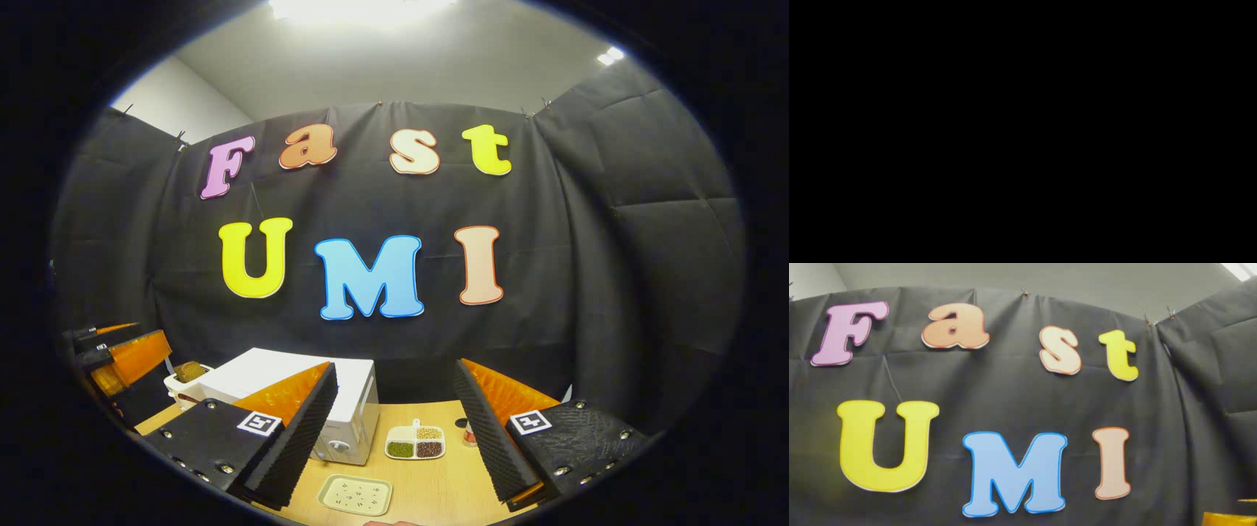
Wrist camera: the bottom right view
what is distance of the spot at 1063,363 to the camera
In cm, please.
approximately 96.6 cm

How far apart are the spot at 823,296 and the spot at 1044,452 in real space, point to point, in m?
approximately 1.281 m

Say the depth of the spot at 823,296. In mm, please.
approximately 828 mm

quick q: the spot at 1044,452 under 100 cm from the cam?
yes

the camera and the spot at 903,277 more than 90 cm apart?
yes

